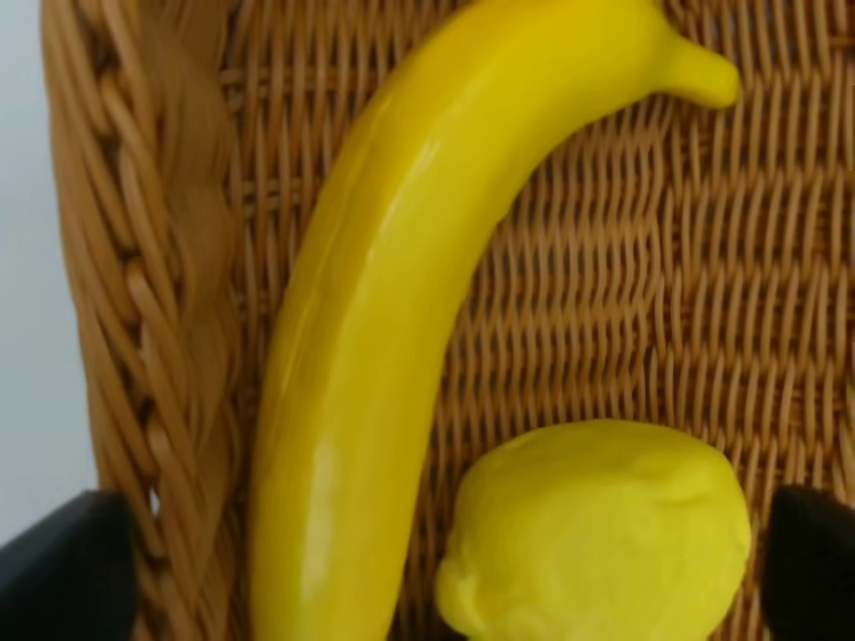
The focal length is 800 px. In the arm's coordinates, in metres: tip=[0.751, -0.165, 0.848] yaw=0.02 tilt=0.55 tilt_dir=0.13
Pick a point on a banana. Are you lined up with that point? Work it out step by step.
Banana: at (400, 307)
Where the gripper would land: (327, 418)
Gap right in the image ~ 0.017 m
Gap up in the image ~ 0.020 m
Image right, in the arm's axes = (cos(yaw), sin(yaw)) = (cos(0.02), sin(0.02)) = (1.000, 0.020)
Image up, in the arm's axes = (-sin(yaw), cos(yaw)) = (-0.020, 1.000)
Move = gap right * image right + gap up * image up = 0.017 * (1.000, 0.020) + 0.020 * (-0.020, 1.000) = (0.017, 0.020) m
Goal = tip + move = (0.751, -0.165) + (0.017, 0.020) = (0.768, -0.145) m
Length of the move = sqrt(0.017**2 + 0.020**2) = 0.026 m
Lined up (within 0.02 m)? 0.026 >= 0.02, so no
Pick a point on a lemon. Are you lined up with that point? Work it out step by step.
Lemon: at (595, 534)
Where the gripper would land: (327, 418)
Gap right in the image ~ 0.052 m
Gap up in the image ~ -0.032 m
Image right, in the arm's axes = (cos(yaw), sin(yaw)) = (cos(0.02), sin(0.02)) = (1.000, 0.020)
Image up, in the arm's axes = (-sin(yaw), cos(yaw)) = (-0.020, 1.000)
Move = gap right * image right + gap up * image up = 0.052 * (1.000, 0.020) + (-0.032) * (-0.020, 1.000) = (0.053, -0.031) m
Goal = tip + move = (0.751, -0.165) + (0.053, -0.031) = (0.804, -0.196) m
Length of the move = sqrt(0.053**2 + (-0.031)**2) = 0.061 m
Lined up (within 0.02 m)? 0.061 >= 0.02, so no
